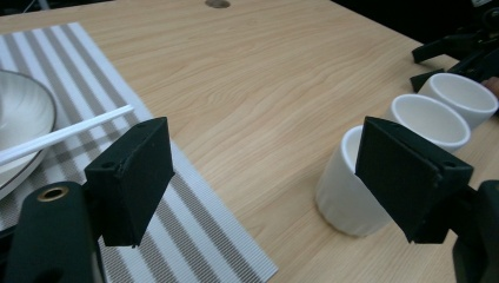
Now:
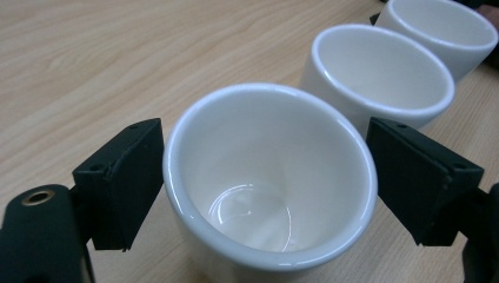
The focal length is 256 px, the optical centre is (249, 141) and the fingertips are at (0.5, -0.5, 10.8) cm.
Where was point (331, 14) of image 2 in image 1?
[381, 72]
